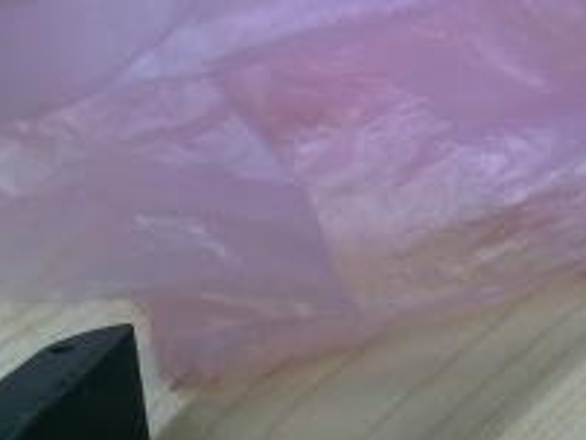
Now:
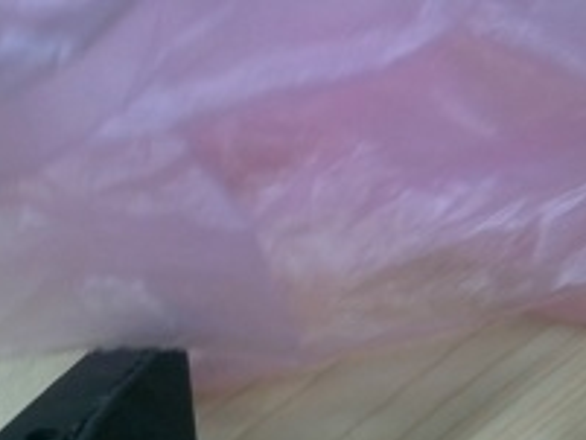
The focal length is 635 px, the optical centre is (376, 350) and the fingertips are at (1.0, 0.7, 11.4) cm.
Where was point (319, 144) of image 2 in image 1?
[359, 99]
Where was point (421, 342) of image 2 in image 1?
[474, 305]
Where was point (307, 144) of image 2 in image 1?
[346, 99]
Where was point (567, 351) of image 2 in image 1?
out of view
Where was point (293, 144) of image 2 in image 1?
[330, 99]
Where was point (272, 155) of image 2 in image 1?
[309, 111]
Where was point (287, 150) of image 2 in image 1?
[324, 105]
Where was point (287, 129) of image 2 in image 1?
[323, 83]
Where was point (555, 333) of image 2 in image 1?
out of view
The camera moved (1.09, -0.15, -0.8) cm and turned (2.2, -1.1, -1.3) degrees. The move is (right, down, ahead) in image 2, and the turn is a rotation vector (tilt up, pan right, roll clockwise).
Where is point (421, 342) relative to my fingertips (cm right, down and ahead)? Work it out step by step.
In image 1: (474, 305)
Lens distortion: small
Corrected for the turn = (474, 305) rotated by (-2.2, 1.1, 1.3) degrees = (487, 332)
Shift in x = 487 - 421 = 66 px
Pixels from centre = 487 - 376 = 111 px
Depth = (focal length × move right - pixels from centre × move ahead) / shift = (635 × 1.09 - 111 × (-0.8)) / 66 = (692.15 - (-88.8)) / 66 = 780.95 / 66 = 11.8 cm
Right of the camera = (x - centre x) × depth / focal length = (421 - 376) × 11.8 / 635 = 0.8 cm
Down from the camera = (y - centre y) × depth / focal length = (342 - 350) × 11.8 / 635 = -0.1 cm
From the fingertips = (right, down, depth) - fingertips = (0.8, -0.1, 11.8) - (1.0, 0.7, 11.4) = (-0.2, -0.8, 0.4) cm
Between the fingers? maybe
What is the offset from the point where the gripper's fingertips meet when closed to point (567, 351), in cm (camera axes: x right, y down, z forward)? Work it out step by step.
In image 1: out of view, so can't triangulate
Depth by eye ≈ 11.9 cm
Right of the camera = (x - centre x) × depth / focal length = (567 - 376) × 11.9 / 635 = 3.6 cm
Down from the camera = (y - centre y) × depth / focal length = (351 - 350) × 11.9 / 635 = 0.0 cm
From the fingertips = (right, down, depth) - fingertips = (3.6, 0.0, 11.9) - (1.0, 0.7, 11.4) = (2.6, -0.7, 0.5) cm
Between the fingers? maybe
